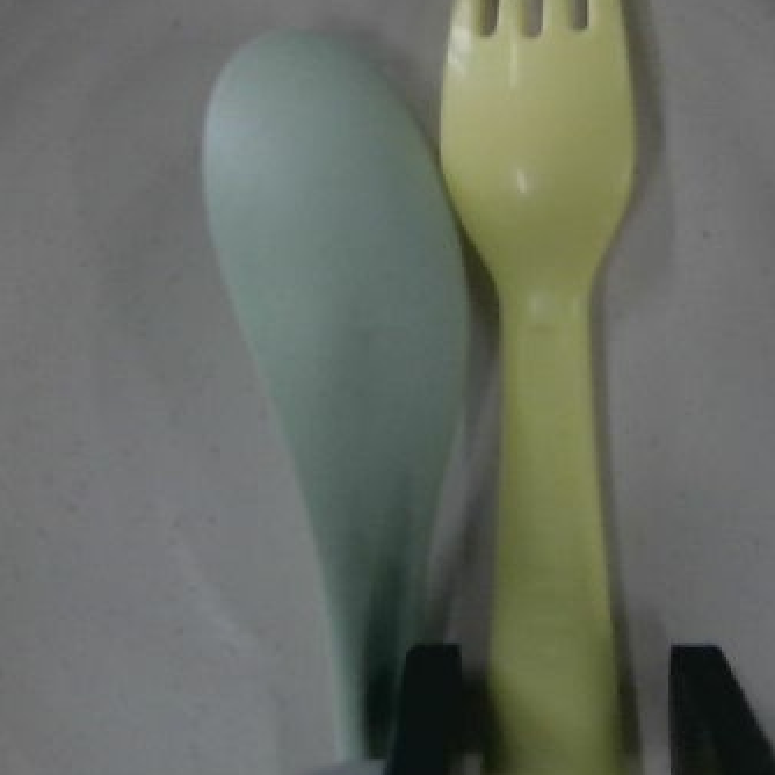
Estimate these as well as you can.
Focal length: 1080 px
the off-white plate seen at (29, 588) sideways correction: left by 0.079 metres
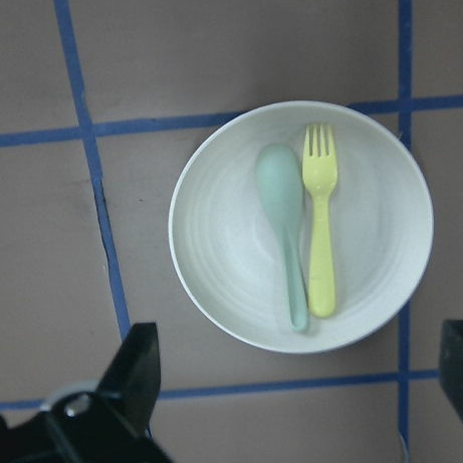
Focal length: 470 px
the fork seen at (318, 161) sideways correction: right by 0.024 metres
